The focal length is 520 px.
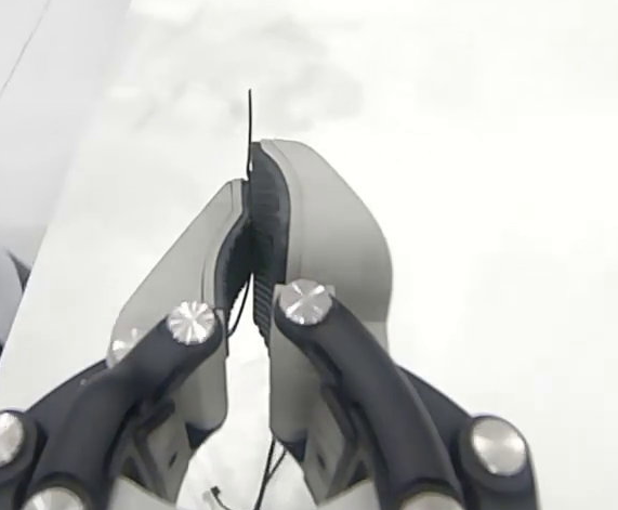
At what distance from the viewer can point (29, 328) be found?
32.3cm

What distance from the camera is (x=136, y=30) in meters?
0.44

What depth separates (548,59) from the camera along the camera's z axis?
1.336 ft

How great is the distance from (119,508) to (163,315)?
1.25 inches

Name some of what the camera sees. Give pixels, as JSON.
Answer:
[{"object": "thin black zip tie", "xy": [250, 123]}]

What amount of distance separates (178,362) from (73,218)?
316 mm

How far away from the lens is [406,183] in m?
0.36

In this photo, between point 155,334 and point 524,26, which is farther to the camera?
point 524,26

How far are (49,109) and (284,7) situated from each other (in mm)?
1082

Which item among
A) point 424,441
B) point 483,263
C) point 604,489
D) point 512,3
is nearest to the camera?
point 424,441

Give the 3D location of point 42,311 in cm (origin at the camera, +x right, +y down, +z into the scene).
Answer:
(-17.0, 3.8, 32.8)

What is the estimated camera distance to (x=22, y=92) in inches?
51.58

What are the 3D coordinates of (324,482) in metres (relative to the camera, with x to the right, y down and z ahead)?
(0.003, 0.036, 0.090)

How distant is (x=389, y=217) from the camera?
35.3 centimetres

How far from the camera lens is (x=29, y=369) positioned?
0.31 m

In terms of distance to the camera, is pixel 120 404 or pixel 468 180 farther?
pixel 468 180

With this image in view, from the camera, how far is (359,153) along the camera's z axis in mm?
376

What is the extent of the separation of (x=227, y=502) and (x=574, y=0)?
458 millimetres
